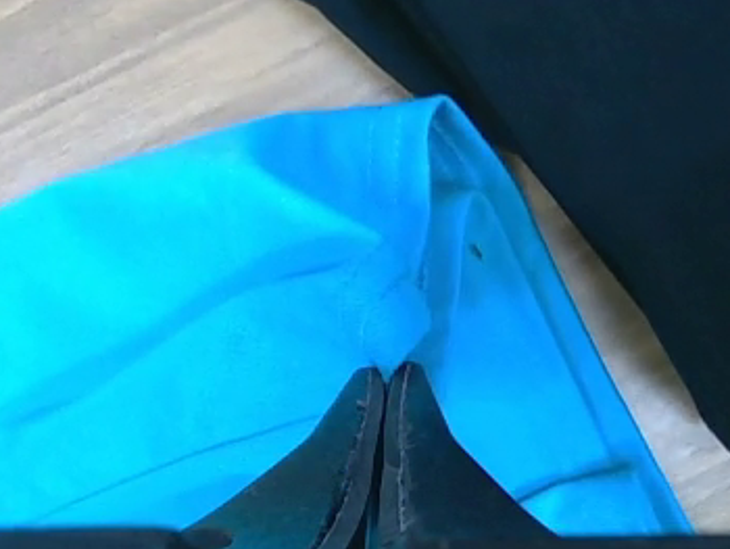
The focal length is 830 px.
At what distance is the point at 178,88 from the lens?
0.237 m

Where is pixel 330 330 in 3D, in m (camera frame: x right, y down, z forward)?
(-0.009, 0.016, 0.229)

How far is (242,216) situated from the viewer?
225mm

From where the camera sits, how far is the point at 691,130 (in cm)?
17.1

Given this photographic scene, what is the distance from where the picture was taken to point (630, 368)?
0.234 m

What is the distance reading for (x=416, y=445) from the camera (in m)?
0.101

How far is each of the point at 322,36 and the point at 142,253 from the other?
0.078 metres

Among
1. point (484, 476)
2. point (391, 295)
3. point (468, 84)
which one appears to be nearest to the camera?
point (484, 476)

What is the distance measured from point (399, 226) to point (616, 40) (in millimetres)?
76

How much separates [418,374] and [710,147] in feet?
0.277

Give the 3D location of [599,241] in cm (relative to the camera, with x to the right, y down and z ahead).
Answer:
(5.5, -0.8, 18.8)

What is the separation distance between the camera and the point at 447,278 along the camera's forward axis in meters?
0.227

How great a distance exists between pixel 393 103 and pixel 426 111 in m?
0.014

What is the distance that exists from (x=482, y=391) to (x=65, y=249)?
4.81 inches

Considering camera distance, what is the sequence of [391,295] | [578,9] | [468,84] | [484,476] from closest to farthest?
[484,476], [578,9], [468,84], [391,295]

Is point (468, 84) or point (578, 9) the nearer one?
point (578, 9)

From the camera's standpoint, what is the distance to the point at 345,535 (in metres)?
0.075

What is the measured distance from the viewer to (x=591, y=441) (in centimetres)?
23.1

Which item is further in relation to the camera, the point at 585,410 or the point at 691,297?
the point at 585,410

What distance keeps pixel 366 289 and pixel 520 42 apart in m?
0.081

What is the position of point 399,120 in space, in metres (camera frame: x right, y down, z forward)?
(0.009, -0.041, 0.218)

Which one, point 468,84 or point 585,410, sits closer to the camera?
point 468,84

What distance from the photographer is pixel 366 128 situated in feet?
0.728
